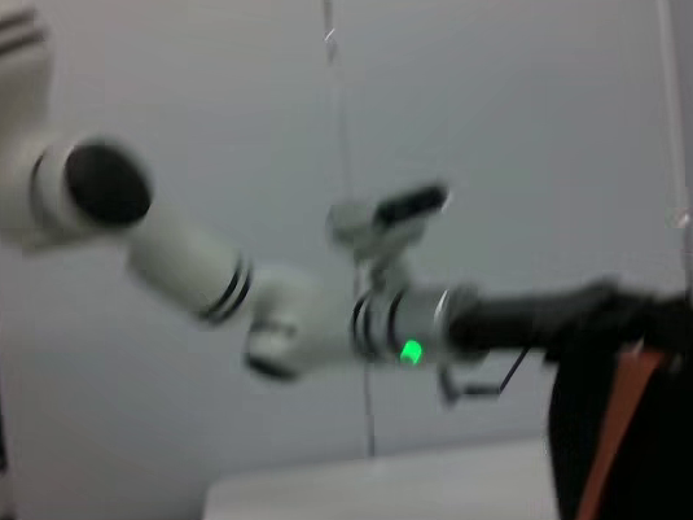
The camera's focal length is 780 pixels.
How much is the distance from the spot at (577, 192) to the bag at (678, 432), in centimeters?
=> 57.4cm
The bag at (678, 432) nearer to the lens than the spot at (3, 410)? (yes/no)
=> yes
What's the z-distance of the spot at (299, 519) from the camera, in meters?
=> 0.740m
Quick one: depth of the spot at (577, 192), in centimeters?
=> 92.7cm
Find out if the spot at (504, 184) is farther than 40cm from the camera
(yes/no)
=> yes
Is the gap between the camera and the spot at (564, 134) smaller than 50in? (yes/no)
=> yes
